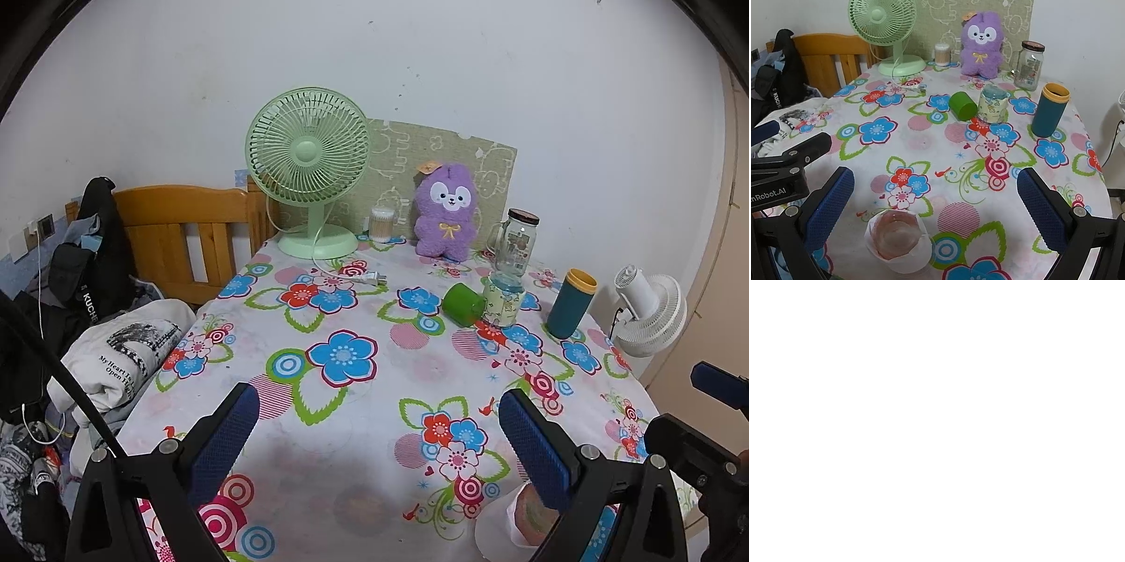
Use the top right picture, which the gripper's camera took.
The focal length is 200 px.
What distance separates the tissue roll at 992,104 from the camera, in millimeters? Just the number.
390
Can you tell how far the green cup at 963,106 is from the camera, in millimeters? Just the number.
405
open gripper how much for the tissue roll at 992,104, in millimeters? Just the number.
61
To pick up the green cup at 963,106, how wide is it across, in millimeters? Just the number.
67
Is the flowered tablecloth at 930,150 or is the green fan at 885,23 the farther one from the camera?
green fan
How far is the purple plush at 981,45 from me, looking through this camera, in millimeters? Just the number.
570
